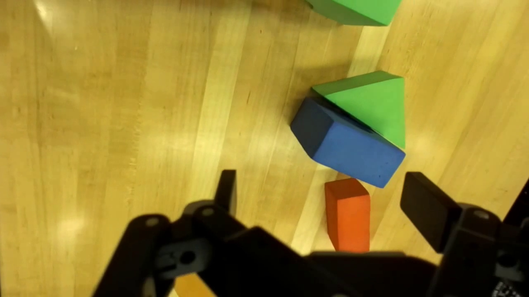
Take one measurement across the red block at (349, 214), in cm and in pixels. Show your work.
True span: about 4.8 cm
Edges: (326, 216), (369, 214)
Span in pixels = sqrt((369 - 326)^2 + (216 - 214)^2) = 43 px
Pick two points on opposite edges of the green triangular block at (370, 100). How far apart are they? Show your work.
True span: about 5.1 cm
Edges: (358, 119), (389, 73)
Span in pixels = sqrt((389 - 358)^2 + (119 - 73)^2) = 55 px
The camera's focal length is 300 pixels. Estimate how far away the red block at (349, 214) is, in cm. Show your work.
Depth = focal length * true span / span in pixels = 300 * 4.8 / 43 = 33.5 cm
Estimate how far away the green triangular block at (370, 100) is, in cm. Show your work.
Depth = focal length * true span / span in pixels = 300 * 5.1 / 55 = 27.8 cm
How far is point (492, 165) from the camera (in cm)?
37.2
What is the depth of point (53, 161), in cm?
28.3
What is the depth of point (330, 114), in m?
0.249
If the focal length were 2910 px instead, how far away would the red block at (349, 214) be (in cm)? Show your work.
Depth = focal length * true span / span in pixels = 2910 * 4.8 / 43 = 324.8 cm
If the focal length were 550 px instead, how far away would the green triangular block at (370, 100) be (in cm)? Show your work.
Depth = focal length * true span / span in pixels = 550 * 5.1 / 55 = 51.0 cm
